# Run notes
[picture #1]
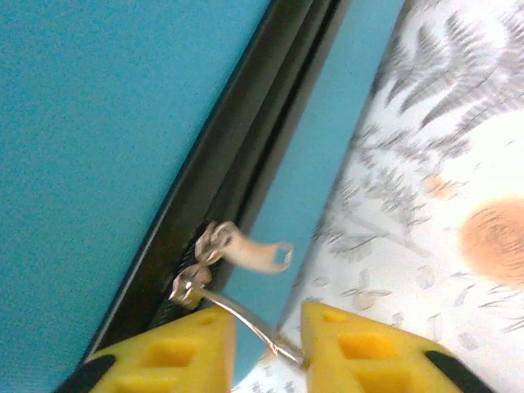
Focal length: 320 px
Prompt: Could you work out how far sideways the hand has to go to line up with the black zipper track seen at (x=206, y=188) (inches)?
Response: left: 0.7 inches

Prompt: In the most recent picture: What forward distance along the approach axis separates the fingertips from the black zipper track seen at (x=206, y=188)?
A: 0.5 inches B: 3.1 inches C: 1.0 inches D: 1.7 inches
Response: A

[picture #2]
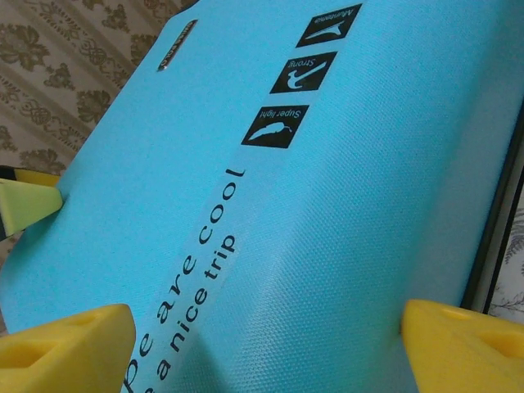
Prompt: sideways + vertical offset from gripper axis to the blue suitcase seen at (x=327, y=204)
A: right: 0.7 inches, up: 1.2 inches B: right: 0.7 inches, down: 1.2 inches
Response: A

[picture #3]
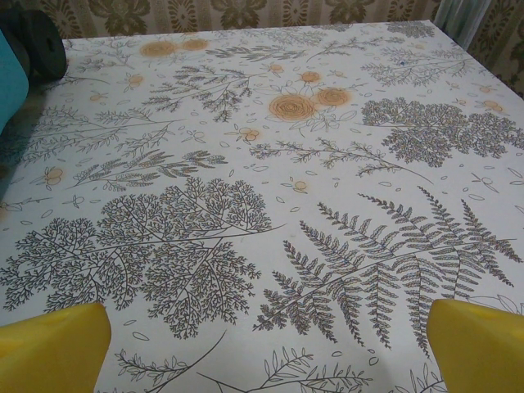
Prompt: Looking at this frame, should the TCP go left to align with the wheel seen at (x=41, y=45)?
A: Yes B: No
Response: A

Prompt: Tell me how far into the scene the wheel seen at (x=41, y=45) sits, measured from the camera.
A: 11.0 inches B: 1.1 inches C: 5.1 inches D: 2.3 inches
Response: A

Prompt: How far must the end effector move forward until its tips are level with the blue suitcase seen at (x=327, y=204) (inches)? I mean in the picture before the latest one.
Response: 0.6 inches

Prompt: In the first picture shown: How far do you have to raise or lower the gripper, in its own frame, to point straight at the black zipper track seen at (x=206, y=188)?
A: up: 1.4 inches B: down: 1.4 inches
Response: A

